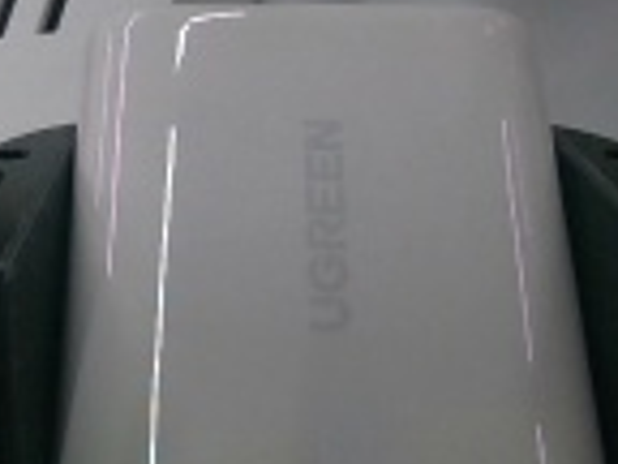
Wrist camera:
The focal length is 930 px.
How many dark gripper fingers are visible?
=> Two
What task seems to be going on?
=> A gripper seems to be holding or about to grasp a glossy, pale UGREEN device.
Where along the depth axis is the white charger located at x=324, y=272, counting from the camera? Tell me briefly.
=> About 7.4 cm from the camera.
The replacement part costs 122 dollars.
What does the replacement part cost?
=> The replacement part costs 122 dollars.
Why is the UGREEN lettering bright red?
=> The UGREEN lettering isn't red; it is grey.
